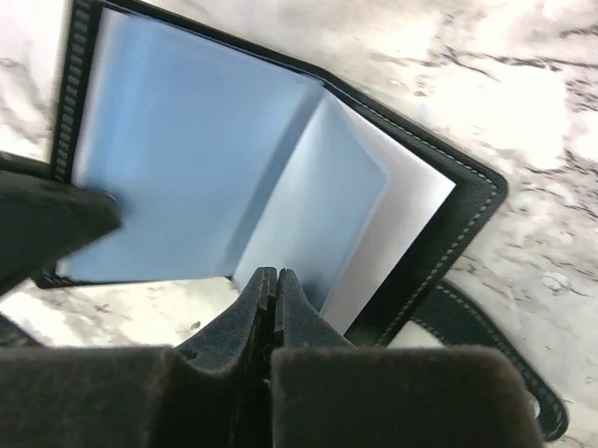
- Can you tell if pixel x=359, y=200 is more than 5 cm away from the camera?
- yes
- quick q: pixel x=255, y=169 farther from cam than pixel x=60, y=172?
- yes
- Along the viewing direction, how far away is pixel x=289, y=331?
- 8.6 cm
- Could you estimate how far pixel x=388, y=84 is from the camera?
- 14.1 cm
